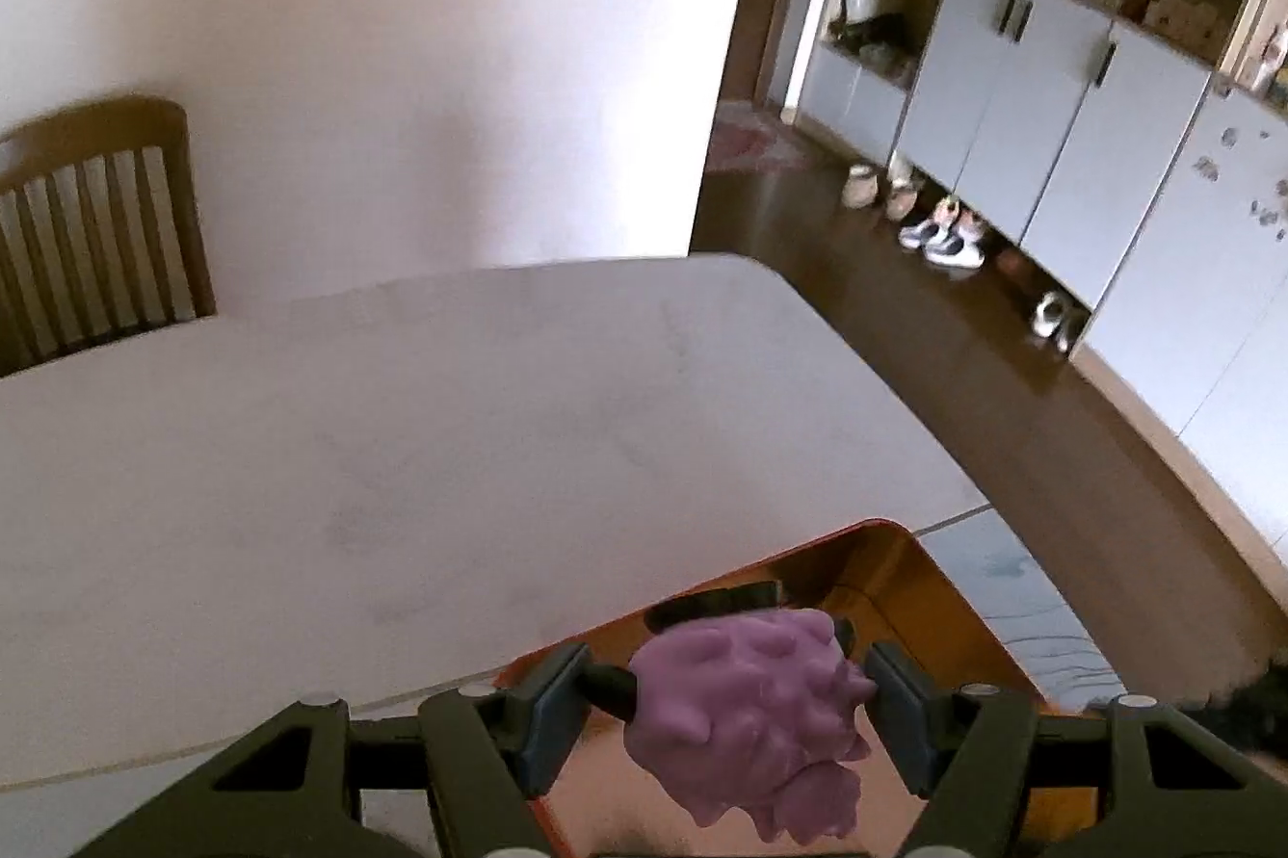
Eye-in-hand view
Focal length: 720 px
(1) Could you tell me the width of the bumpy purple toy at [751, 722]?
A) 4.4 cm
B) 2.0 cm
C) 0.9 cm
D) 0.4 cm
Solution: A
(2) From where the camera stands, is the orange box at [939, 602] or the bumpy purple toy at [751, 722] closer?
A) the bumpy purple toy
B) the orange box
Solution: A
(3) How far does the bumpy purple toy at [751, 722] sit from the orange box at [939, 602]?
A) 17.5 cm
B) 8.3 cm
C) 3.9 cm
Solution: A
